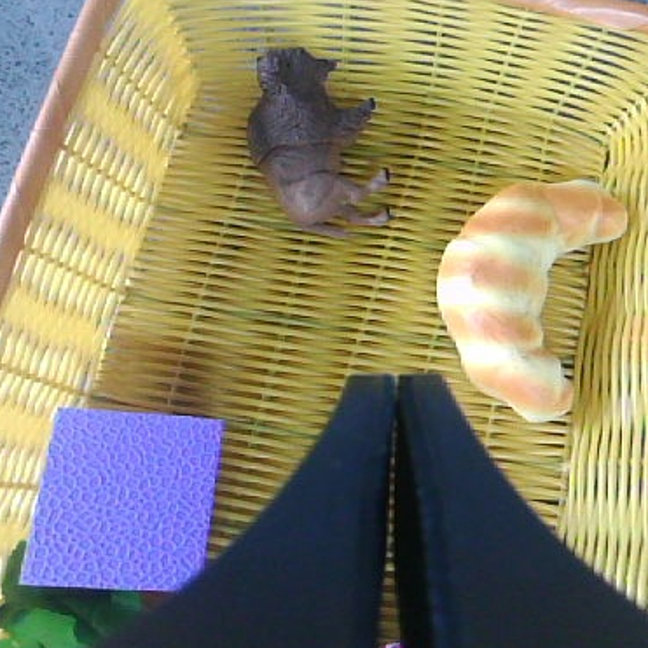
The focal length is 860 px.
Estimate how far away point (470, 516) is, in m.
0.078
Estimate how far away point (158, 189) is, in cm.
41.1
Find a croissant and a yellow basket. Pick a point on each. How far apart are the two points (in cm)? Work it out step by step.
Croissant: at (495, 266), depth ≈ 36.9 cm
Yellow basket: at (149, 282), depth ≈ 39.8 cm
Offset across the image ≈ 15.7 cm
Depth offset = 39.8 - 36.9 = 2.9 cm
Total distance = sqrt(offset across the image^2 + depth offset^2) = sqrt(15.7^2 + 2.9^2) = 16.0 cm
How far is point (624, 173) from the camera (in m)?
0.410
